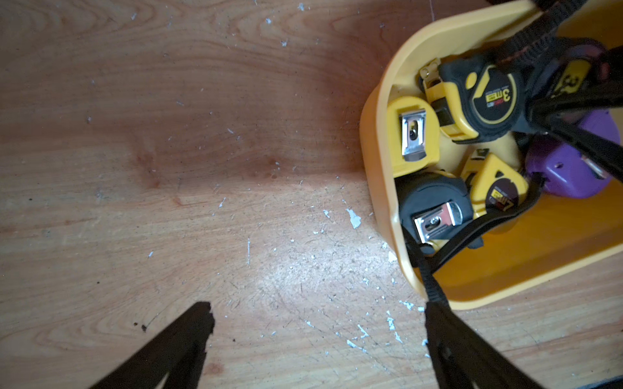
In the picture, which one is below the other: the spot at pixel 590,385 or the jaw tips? the spot at pixel 590,385
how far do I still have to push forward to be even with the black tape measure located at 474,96 around 10.0 centimeters
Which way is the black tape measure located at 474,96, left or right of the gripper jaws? right
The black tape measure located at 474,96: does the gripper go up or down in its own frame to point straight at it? up
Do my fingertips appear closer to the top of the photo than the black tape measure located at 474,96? no
